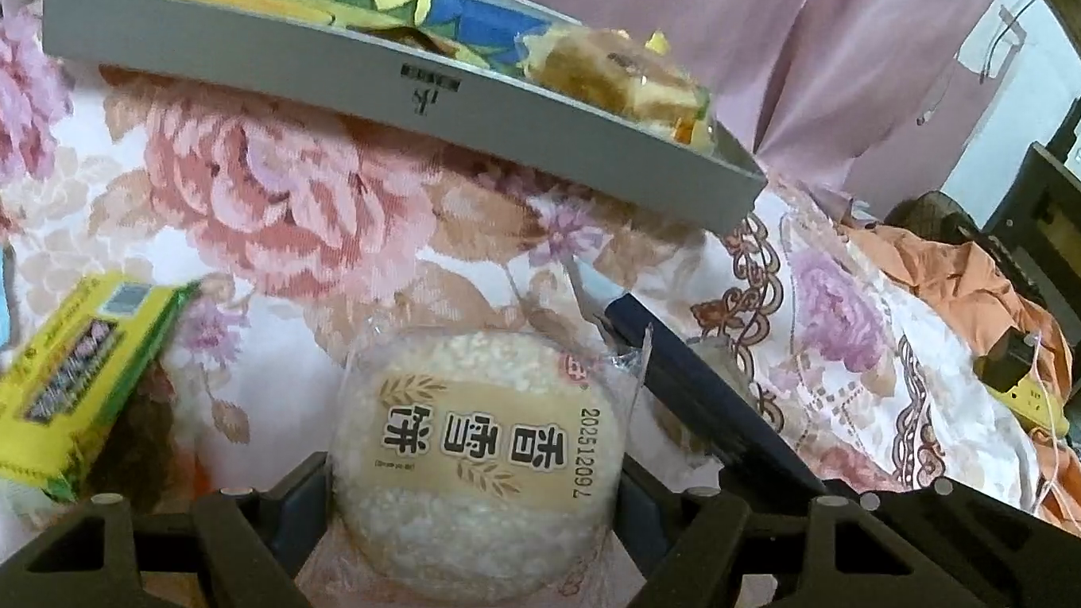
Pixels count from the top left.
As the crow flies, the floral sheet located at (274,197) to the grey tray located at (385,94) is 7.9 centimeters.
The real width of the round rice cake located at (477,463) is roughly 6.8 centimeters.
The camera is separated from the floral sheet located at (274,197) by 26.6 centimeters.
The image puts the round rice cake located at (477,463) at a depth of 12.6 centimeters.
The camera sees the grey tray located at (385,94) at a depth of 22.4 centimeters.
